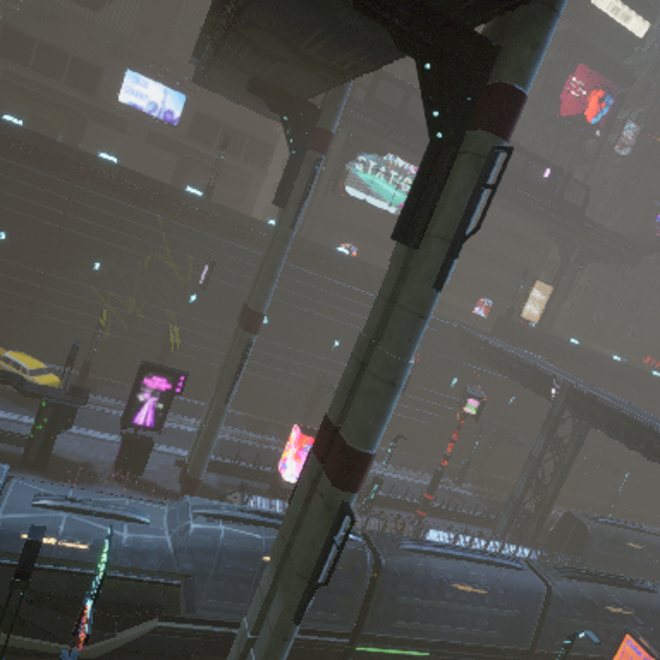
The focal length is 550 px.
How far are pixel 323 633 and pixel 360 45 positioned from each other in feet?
62.6

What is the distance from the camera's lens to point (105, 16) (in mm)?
45604

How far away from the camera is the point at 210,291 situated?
129ft

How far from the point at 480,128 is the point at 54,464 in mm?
24266

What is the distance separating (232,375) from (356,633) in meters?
12.4

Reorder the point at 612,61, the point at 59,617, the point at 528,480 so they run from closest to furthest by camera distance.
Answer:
the point at 59,617 < the point at 528,480 < the point at 612,61

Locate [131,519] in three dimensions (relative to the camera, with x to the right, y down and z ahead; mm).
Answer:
(-6108, 5831, 17058)

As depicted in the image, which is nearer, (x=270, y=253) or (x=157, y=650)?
(x=157, y=650)

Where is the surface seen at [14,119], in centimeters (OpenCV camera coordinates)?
(-1997, -1337, 3470)

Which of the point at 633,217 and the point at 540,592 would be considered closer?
the point at 540,592

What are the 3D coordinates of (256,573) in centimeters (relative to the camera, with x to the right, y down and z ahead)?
(-234, 778, 1778)

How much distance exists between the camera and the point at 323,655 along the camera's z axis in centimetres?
1952

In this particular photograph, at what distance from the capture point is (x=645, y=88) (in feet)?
214

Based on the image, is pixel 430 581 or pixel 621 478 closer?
pixel 430 581

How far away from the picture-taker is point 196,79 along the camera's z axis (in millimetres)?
29632

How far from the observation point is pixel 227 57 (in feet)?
76.1

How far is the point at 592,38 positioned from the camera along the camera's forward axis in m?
56.1

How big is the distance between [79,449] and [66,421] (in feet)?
13.0

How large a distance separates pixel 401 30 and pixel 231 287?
2934cm

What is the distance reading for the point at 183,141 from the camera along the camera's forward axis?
164 ft

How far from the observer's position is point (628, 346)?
68.0 m

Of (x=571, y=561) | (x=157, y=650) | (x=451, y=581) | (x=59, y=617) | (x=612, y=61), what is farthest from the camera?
(x=612, y=61)

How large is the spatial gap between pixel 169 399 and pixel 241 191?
30724 millimetres
